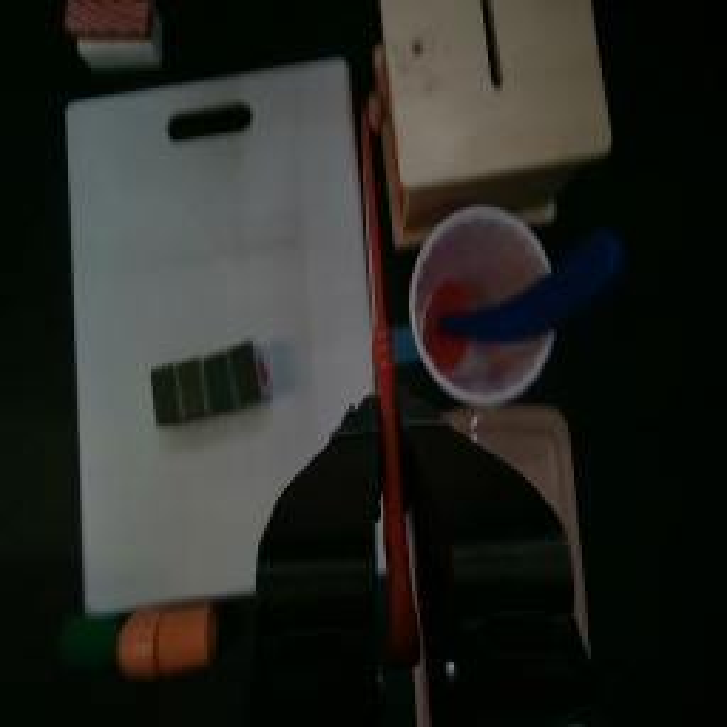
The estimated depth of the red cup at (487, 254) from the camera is 34.0 centimeters.
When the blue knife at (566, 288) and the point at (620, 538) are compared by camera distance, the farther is the point at (620, 538).
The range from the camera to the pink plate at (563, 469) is 39.7 centimeters.
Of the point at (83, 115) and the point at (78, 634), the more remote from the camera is the point at (83, 115).
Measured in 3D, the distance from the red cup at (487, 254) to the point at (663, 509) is 24.4 centimeters.
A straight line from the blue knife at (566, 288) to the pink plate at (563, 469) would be 17.9 centimeters long.
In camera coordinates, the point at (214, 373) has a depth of 36.5 centimeters.
